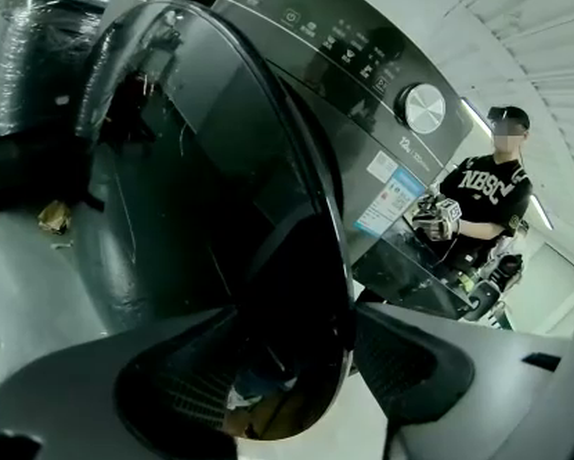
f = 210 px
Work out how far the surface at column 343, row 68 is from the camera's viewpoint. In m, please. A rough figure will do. 0.20 m.
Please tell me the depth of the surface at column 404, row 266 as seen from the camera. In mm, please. 517 mm.
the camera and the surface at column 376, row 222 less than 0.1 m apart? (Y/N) N.
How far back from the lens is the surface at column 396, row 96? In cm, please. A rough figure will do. 21 cm.
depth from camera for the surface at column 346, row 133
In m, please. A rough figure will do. 0.24 m.
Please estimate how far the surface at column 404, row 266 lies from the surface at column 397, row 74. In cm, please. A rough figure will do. 47 cm.
